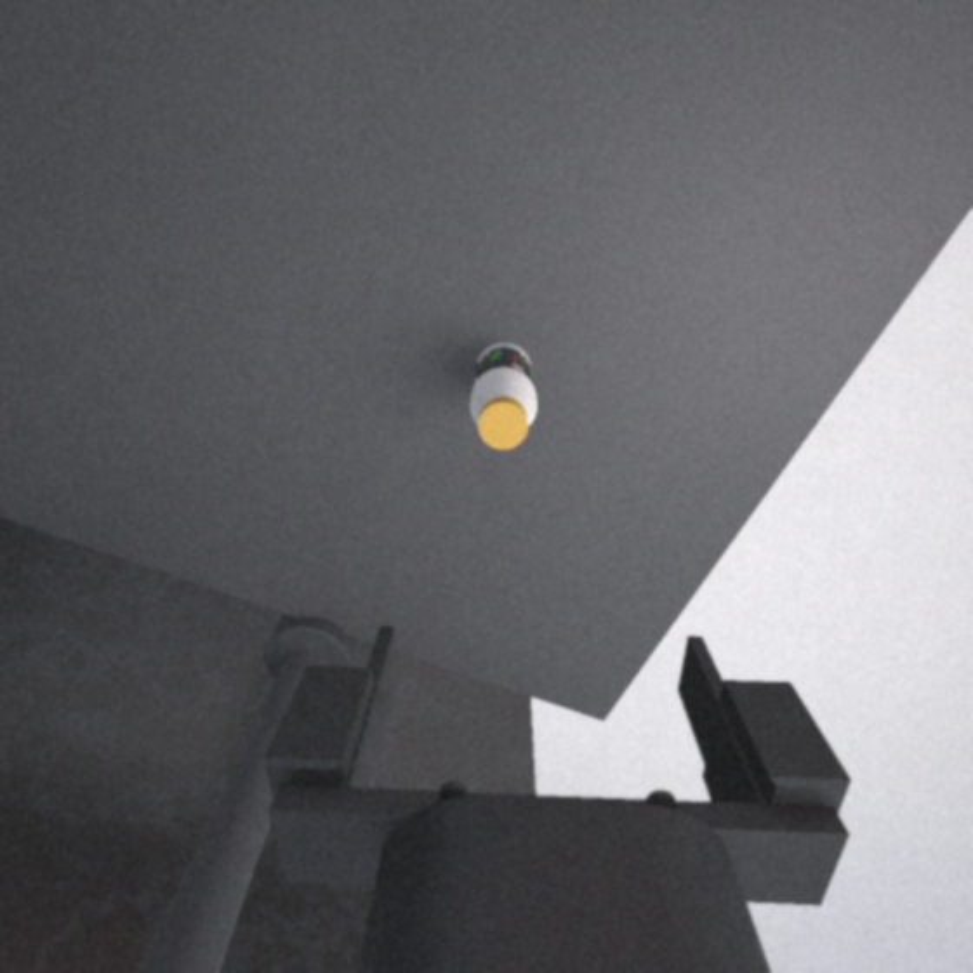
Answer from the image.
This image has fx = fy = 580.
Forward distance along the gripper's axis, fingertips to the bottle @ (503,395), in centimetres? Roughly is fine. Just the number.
23

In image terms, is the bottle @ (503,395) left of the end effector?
yes

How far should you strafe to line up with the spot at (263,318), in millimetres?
left: 203

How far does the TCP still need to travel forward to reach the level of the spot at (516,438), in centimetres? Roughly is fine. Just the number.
22

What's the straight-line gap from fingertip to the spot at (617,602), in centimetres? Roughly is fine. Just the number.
44

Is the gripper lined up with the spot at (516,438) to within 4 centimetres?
yes

